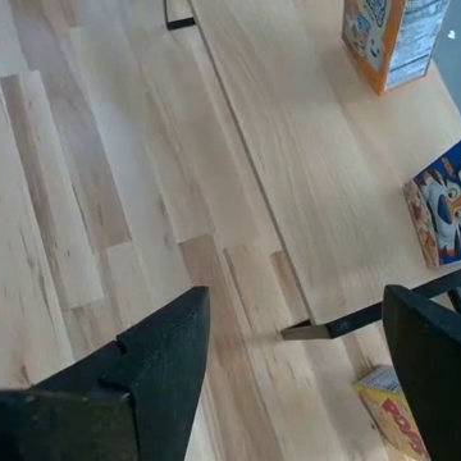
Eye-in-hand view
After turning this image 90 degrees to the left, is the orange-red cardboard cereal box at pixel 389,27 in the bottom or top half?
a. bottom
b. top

b

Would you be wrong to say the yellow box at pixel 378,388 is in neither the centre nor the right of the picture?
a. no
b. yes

b

